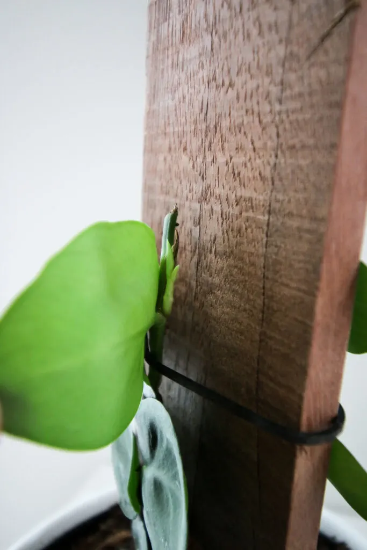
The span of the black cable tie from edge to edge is 0.4 cm.
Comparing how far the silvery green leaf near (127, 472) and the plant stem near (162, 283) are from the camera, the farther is the silvery green leaf.
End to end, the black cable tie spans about 7.6 cm.
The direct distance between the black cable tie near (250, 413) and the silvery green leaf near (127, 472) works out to 8.5 cm.
